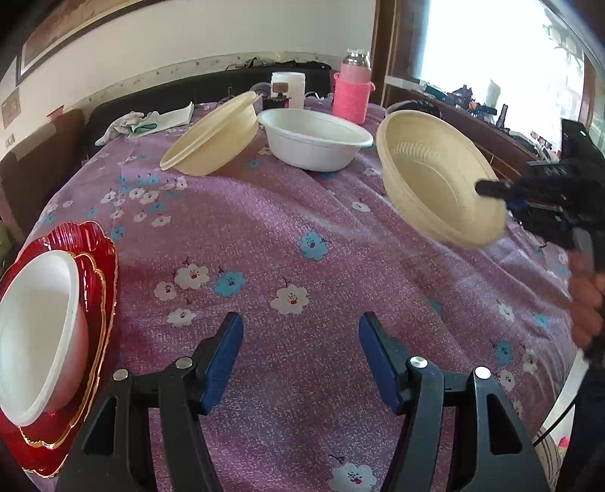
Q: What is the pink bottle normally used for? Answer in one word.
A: Drinking
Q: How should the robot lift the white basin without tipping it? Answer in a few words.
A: Grip its rim, keep it level
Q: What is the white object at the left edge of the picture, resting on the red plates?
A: It is a white bowl tipped on its side.
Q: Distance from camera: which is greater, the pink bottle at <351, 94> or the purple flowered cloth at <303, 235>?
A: pink bottle
